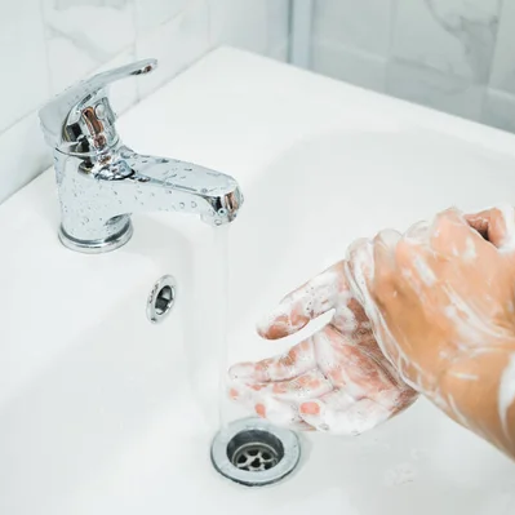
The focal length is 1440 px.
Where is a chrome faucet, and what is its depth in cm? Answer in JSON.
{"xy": [119, 171], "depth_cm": 100.5}
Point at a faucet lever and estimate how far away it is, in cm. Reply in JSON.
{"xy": [87, 111], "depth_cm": 98.3}
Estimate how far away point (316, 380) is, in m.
1.00
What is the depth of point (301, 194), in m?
1.21
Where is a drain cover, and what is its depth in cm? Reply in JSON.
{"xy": [254, 452], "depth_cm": 110.4}
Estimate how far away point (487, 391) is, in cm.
83.8
